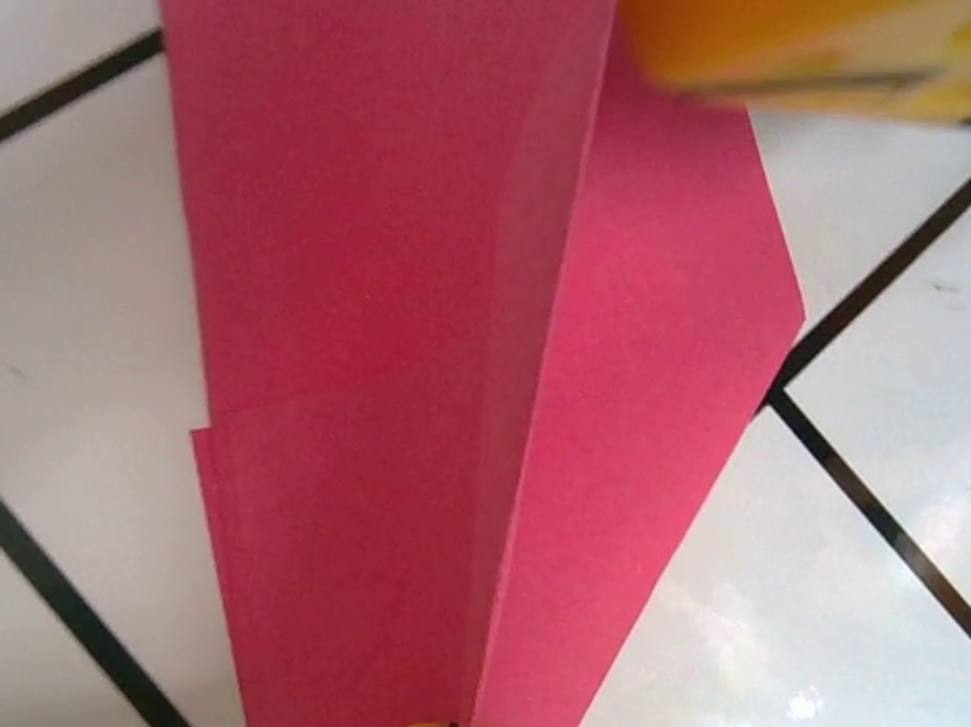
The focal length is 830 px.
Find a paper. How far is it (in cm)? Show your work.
Pixel: (384, 121)
Edges: (208, 375), (793, 327)
Apparent size = sqrt((793 - 208)^2 + (375 - 327)^2) = 587 px
Physical size: about 9.3 cm
Depth = focal length * physical size / apparent size = 830 * 9.3 / 587 = 13.1 cm
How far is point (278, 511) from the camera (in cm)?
11.2
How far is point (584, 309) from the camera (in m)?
0.13
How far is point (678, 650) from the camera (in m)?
0.12
